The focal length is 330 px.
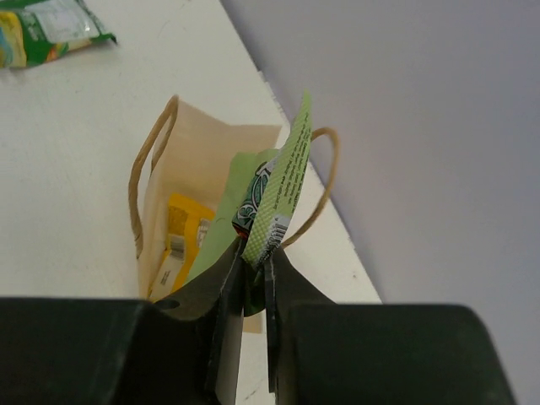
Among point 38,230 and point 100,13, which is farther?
point 100,13

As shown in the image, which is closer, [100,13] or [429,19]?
[429,19]

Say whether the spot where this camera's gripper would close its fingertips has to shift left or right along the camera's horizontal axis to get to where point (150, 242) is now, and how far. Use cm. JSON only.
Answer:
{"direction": "left", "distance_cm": 13.0}

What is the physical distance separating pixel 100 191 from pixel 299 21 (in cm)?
33.5

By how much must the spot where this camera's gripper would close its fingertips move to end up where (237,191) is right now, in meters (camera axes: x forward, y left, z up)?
(0.024, 0.011, 0.025)

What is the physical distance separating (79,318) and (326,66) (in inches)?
17.82

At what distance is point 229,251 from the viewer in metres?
0.121

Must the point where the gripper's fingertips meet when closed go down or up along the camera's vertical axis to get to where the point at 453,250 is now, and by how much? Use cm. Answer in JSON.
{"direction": "down", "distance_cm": 3.3}

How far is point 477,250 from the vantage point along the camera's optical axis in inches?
13.97

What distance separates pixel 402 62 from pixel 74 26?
14.98 inches

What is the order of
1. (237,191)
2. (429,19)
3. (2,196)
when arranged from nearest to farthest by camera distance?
(237,191), (429,19), (2,196)

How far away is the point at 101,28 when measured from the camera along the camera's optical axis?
41.1 cm

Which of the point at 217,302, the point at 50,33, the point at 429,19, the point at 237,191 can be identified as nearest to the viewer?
the point at 217,302

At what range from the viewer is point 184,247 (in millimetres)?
368

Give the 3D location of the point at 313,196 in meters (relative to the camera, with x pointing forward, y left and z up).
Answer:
(0.501, -0.065, 0.017)

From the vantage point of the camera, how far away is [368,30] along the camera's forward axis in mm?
364

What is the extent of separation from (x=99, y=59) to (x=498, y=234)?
0.518 meters

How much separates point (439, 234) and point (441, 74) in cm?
17.8

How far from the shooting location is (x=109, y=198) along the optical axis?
1.264ft

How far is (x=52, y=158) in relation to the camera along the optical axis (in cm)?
37.5

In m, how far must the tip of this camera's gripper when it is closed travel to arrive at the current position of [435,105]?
0.282

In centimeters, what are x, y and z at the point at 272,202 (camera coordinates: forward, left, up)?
(11.2, -0.1, 0.2)

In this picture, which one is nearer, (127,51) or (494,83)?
(494,83)

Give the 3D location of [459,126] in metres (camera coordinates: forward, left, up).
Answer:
(0.324, -0.187, 0.080)

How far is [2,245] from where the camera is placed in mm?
333

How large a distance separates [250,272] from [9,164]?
1.222ft

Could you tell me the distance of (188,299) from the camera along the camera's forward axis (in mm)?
78
